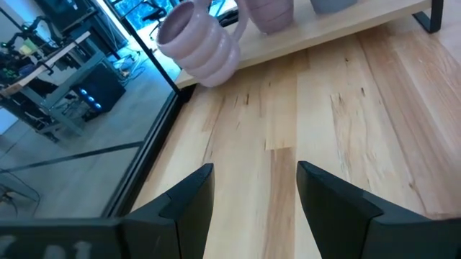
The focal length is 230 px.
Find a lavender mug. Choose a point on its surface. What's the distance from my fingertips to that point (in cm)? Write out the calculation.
Where the fingertips would meet: pixel (254, 172), depth ≈ 11.0 cm
Lavender mug: pixel (194, 40), depth ≈ 31.0 cm
Ahead = object depth − fingertip depth = 31.0 − 11.0 = 20.0 cm
Right of the fingertips ≈ -6.1 cm
Down from the fingertips ≈ -14.1 cm
Distance = √(ahead² + right² + down²) = √(20.0² + (-6.1)² + (-14.1)²) = 25.2 cm
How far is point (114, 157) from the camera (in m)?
2.142
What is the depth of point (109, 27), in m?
3.707
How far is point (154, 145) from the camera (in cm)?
38.5
